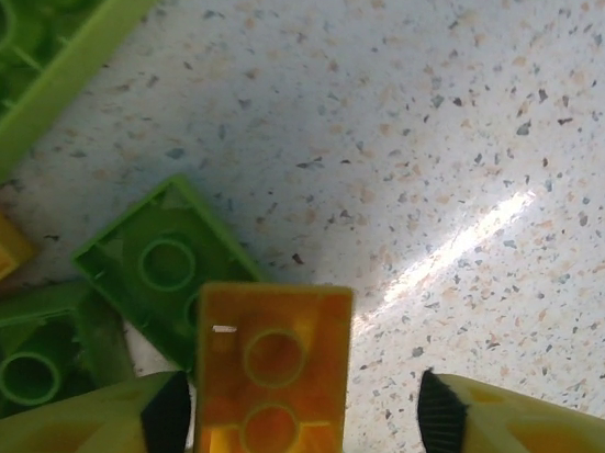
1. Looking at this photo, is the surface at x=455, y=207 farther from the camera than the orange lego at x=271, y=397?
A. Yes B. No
A. Yes
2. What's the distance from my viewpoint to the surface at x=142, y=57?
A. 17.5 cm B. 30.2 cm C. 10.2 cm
C. 10.2 cm
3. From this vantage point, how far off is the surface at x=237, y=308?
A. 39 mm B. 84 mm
B. 84 mm
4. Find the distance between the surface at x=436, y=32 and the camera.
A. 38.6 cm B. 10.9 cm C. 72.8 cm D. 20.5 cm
B. 10.9 cm
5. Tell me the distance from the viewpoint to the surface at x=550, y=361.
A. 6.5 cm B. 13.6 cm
B. 13.6 cm
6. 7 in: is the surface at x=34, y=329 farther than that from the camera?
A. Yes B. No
B. No
